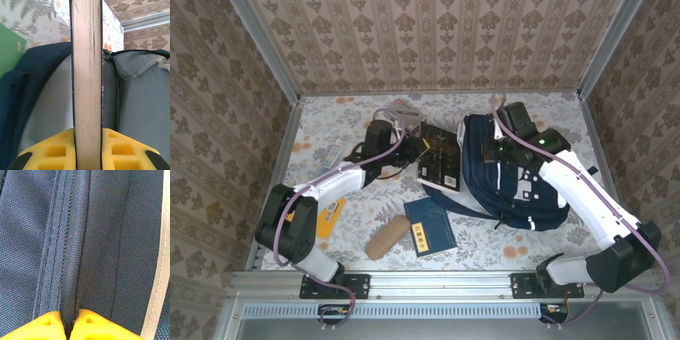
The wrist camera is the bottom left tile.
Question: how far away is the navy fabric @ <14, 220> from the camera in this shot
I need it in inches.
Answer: around 4.2 in

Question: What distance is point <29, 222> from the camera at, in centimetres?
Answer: around 10.9 cm

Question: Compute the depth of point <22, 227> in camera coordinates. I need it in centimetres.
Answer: around 10.9 cm

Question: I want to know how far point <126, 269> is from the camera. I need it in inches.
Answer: around 4.6 in

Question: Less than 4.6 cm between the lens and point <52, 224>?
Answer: no

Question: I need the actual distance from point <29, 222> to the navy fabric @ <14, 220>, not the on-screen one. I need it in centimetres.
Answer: around 0.8 cm

